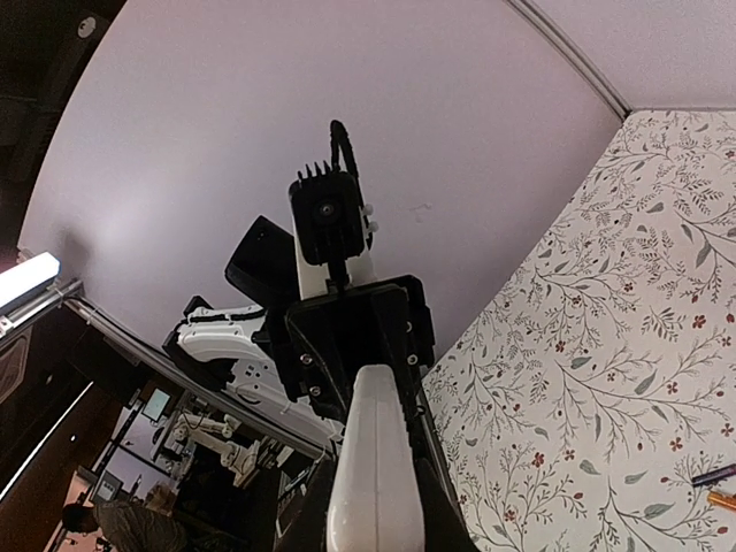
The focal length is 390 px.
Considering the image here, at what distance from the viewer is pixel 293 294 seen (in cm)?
30.1

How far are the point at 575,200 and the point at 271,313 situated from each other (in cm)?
62.4

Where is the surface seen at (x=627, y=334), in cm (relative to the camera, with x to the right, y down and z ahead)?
(31.4, 7.3, 40.5)

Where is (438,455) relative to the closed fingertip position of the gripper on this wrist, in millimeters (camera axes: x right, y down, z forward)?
(110, 240, 488)

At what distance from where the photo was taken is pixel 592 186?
2.054 ft

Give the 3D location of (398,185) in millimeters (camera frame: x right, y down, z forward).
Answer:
(52, -160, 700)

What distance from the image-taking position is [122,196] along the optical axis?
0.654 meters

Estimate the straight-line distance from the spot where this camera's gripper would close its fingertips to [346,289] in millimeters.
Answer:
153

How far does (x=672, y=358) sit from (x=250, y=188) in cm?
69.0

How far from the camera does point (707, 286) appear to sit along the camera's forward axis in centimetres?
32.6

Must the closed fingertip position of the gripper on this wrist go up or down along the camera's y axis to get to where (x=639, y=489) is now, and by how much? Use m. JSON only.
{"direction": "down", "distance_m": 0.155}

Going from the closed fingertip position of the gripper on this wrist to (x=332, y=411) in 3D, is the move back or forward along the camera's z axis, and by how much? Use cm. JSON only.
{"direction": "forward", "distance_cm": 11.5}

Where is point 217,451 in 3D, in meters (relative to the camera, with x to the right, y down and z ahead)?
(-0.571, 0.667, 1.303)

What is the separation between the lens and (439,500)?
71mm

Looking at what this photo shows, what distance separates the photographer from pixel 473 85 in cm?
65.1

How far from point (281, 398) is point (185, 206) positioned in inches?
15.66

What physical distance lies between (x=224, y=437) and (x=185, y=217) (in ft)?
3.312

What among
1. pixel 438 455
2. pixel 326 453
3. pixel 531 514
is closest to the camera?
pixel 531 514

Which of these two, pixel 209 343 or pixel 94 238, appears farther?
pixel 94 238

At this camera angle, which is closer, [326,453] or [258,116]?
[258,116]

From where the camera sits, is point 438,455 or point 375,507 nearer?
point 375,507

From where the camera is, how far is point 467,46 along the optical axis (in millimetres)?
627

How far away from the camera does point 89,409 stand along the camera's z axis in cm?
362.8

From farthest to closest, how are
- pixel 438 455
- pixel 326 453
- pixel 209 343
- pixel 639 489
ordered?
pixel 326 453, pixel 438 455, pixel 209 343, pixel 639 489

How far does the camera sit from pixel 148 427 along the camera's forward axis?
11.567 ft

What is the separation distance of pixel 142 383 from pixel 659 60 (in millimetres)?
1291

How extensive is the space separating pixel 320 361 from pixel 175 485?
3.817 meters
